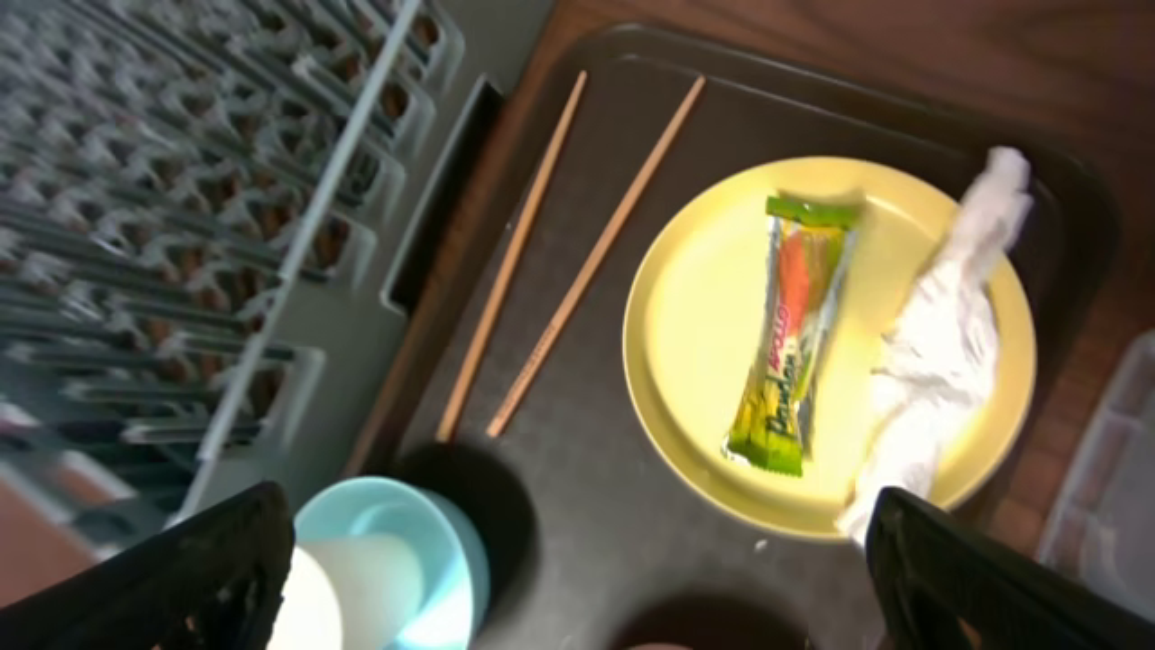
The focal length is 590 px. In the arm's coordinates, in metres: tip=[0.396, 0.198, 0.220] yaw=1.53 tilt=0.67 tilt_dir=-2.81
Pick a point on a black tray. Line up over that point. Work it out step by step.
Black tray: pixel (616, 549)
Going straight down, the gripper lands at: (689, 467)
Gap right in the picture ~ -0.040 m
Gap up in the picture ~ -0.045 m
Picture right, in the arm's axes = (cos(yaw), sin(yaw)) = (cos(1.53), sin(1.53)) = (0.041, 0.999)
Picture up, in the arm's axes = (-sin(yaw), cos(yaw)) = (-0.999, 0.041)
Move = gap right * picture right + gap up * picture up = -0.040 * (0.041, 0.999) + (-0.045) * (-0.999, 0.041) = (0.043, -0.042) m
Goal = tip + move = (0.396, 0.198) + (0.043, -0.042) = (0.439, 0.156) m
Distance to move = sqrt(0.043**2 + (-0.042)**2) = 0.060 m
Lined up before moving (within 0.02 m)? 0.060 >= 0.02, so no
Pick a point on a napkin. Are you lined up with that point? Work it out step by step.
Napkin: pixel (932, 385)
Going straight down, the gripper lands at: (689, 467)
Gap right in the picture ~ 0.111 m
Gap up in the picture ~ 0.040 m
Picture right, in the arm's axes = (cos(yaw), sin(yaw)) = (cos(1.53), sin(1.53)) = (0.041, 0.999)
Picture up, in the arm's axes = (-sin(yaw), cos(yaw)) = (-0.999, 0.041)
Move = gap right * picture right + gap up * picture up = 0.111 * (0.041, 0.999) + 0.040 * (-0.999, 0.041) = (-0.035, 0.113) m
Goal = tip + move = (0.396, 0.198) + (-0.035, 0.113) = (0.361, 0.311) m
Distance to move = sqrt((-0.035)**2 + 0.113**2) = 0.118 m
Lined up (within 0.02 m)? 0.118 >= 0.02, so no
